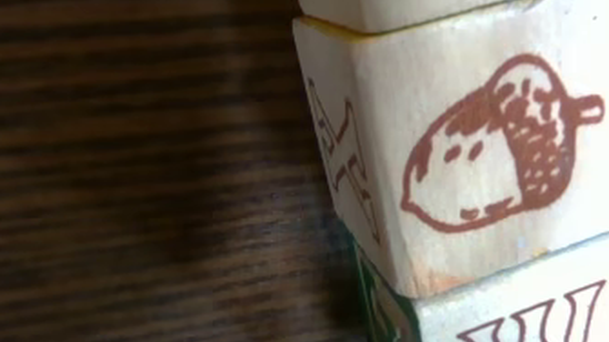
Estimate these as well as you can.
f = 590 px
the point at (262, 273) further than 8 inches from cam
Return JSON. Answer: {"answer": false}
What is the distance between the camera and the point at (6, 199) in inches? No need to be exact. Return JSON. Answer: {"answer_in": 3}
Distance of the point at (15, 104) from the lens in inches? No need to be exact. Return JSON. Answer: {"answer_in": 3}
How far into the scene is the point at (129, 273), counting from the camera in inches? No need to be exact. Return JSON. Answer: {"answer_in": 4}
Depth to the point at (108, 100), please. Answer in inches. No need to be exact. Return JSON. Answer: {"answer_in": 3}
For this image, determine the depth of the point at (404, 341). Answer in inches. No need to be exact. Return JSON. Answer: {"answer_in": 3}
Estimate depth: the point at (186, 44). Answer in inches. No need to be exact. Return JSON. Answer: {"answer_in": 3}
